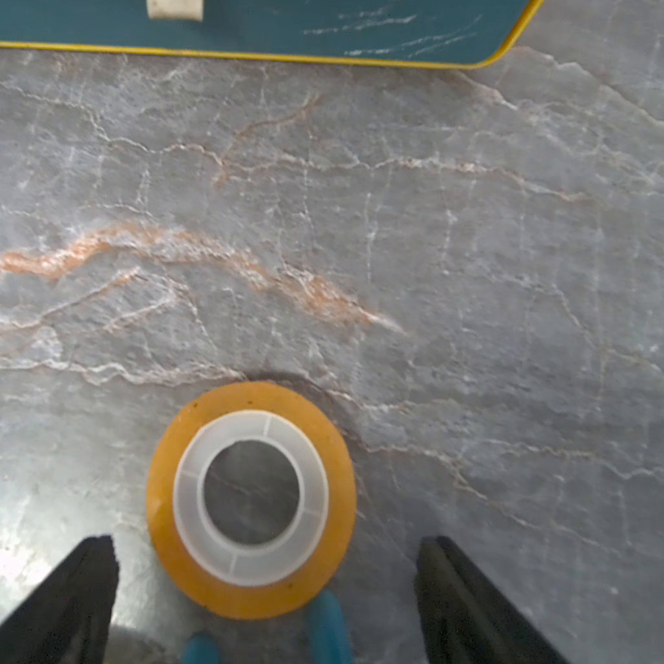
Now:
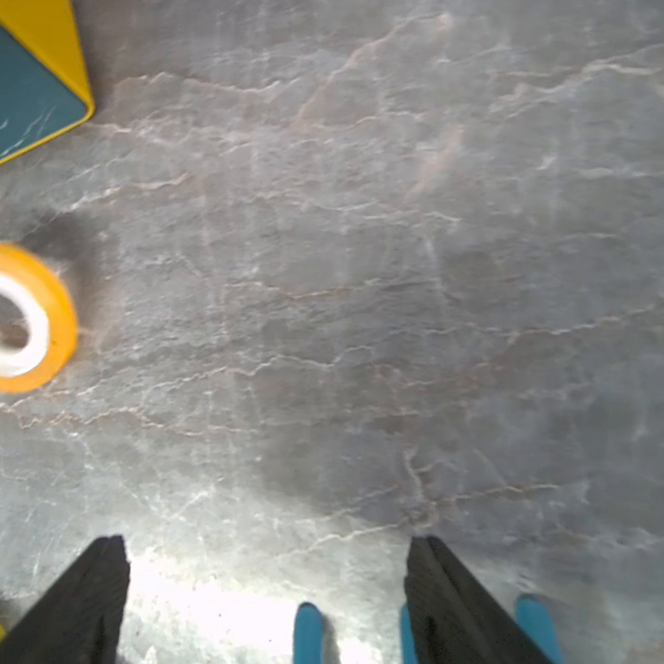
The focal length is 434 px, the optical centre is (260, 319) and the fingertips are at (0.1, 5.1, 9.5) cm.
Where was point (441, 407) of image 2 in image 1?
out of view
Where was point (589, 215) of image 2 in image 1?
out of view
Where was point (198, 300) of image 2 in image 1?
[569, 353]
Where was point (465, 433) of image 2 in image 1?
out of view
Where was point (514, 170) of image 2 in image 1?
out of view
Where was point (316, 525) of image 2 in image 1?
out of view
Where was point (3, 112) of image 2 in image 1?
[424, 5]
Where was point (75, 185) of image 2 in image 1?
[424, 137]
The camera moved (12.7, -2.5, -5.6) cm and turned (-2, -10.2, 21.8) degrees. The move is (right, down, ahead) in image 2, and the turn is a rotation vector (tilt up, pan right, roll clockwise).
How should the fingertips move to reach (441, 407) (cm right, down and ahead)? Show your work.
Same point in image 1: out of view, so can't triangulate
Estimated depth ≈ 13.7 cm
Right of the camera ≈ 5.7 cm
Down from the camera ≈ 2.6 cm
From the fingertips = (right, down, depth) - fingertips = (5.7, 2.6, 13.7) - (0.1, 5.1, 9.5) = (5.6, -2.5, 4.2) cm
Between the fingers? no
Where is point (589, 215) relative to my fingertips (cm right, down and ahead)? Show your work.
Same point in image 1: out of view, so can't triangulate
Estimated depth ≈ 13.2 cm
Right of the camera ≈ 10.0 cm
Down from the camera ≈ -2.9 cm
From the fingertips = (right, down, depth) - fingertips = (10.0, -2.9, 13.2) - (0.1, 5.1, 9.5) = (9.9, -8.0, 3.7) cm
Between the fingers? no
